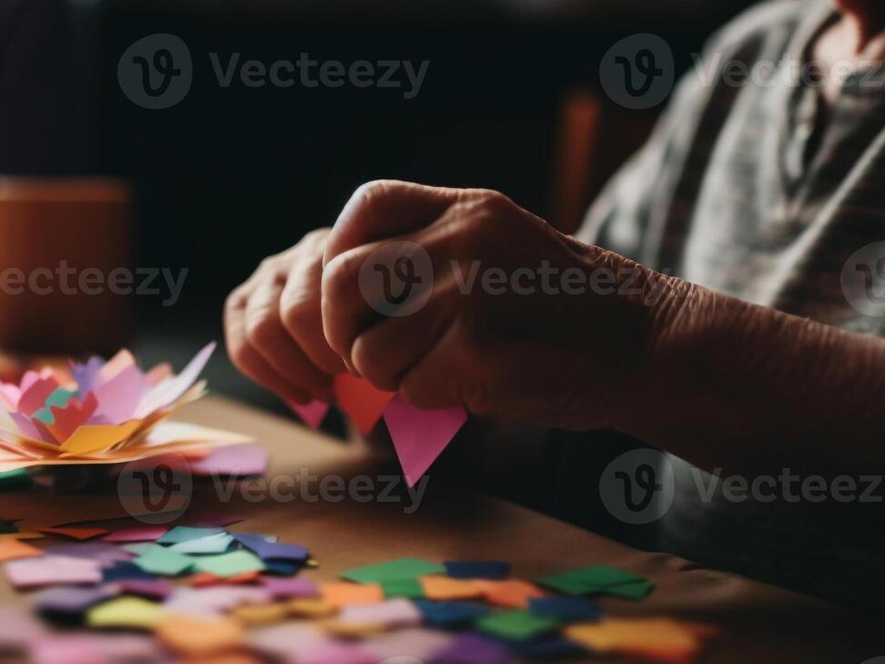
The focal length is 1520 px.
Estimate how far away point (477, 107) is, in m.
1.78
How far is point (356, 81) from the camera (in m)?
1.78
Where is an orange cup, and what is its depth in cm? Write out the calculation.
Pixel: (57, 263)
Edge pixels: (49, 178), (66, 354)
Apparent size = sqrt((66 - 49)**2 + (354 - 178)**2) = 177 px
True size ~ 9.9 cm
Depth = focal length * true size / apparent size = 1520 * 9.9 / 177 = 85.0 cm
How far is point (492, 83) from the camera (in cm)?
177.3
